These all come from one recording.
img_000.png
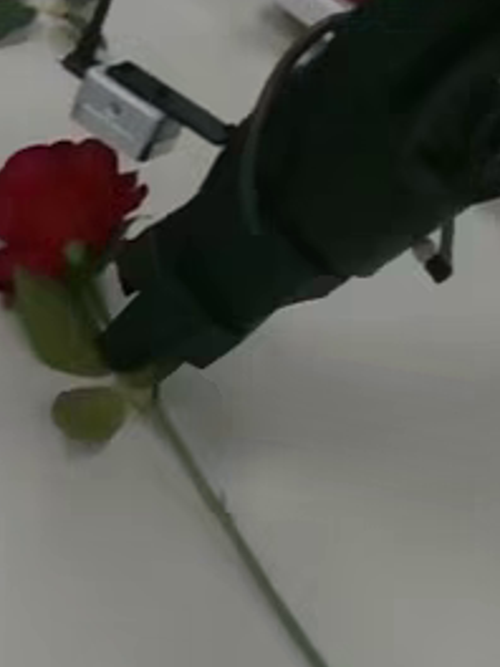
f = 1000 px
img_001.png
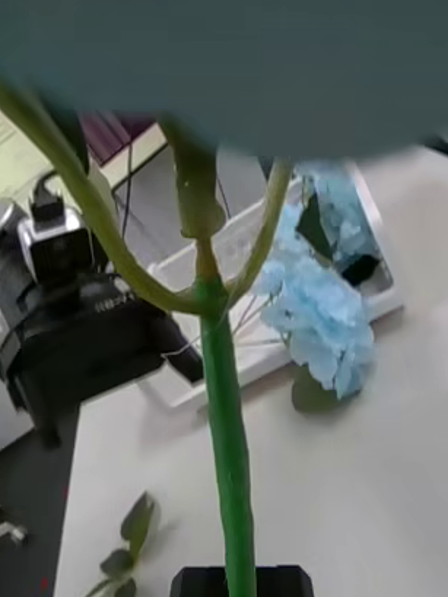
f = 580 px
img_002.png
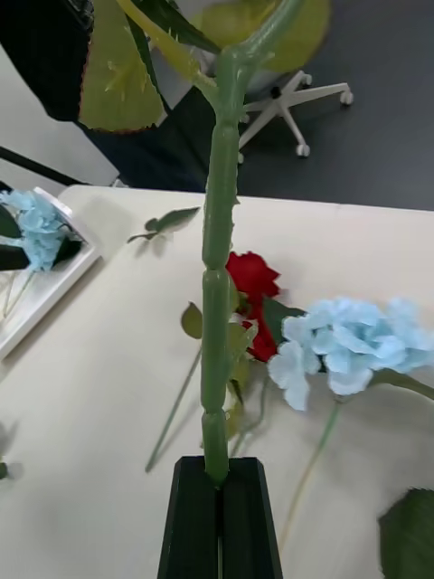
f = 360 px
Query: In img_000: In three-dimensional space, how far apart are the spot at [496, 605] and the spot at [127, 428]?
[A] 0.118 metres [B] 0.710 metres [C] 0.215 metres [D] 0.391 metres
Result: C
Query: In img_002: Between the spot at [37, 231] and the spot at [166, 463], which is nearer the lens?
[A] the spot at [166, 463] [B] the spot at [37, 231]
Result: A
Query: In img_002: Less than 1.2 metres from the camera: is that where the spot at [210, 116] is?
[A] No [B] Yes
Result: A
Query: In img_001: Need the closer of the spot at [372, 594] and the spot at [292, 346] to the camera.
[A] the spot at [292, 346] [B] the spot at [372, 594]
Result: B
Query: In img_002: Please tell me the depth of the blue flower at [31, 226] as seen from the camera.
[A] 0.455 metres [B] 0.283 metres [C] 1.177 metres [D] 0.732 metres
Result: D
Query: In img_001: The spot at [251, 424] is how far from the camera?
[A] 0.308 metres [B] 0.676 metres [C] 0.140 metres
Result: B
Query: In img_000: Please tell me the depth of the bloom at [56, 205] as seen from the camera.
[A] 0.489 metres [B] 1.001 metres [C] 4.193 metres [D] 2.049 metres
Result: A
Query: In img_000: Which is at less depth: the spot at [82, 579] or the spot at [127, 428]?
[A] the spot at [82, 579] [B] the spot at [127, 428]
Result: A
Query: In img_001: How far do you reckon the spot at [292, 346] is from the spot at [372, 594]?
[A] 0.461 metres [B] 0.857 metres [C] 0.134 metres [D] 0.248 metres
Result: D
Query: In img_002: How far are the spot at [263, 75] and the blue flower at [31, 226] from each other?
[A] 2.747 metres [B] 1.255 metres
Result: B
